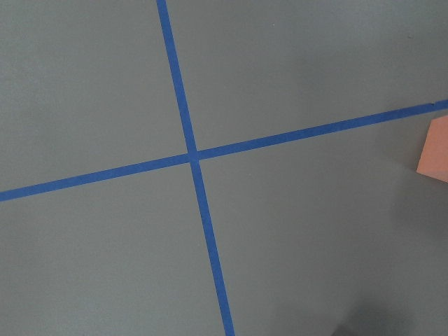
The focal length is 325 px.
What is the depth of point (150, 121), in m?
0.351
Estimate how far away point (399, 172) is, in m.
0.353
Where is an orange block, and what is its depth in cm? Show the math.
Position in the image: (436, 148)
Opposite edges: (432, 120), (432, 177)
Apparent size = 177 - 120 = 57 px
True size: about 6.3 cm
Depth = focal length * true size / apparent size = 325 * 6.3 / 57 = 35.9 cm
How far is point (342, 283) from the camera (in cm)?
35.1
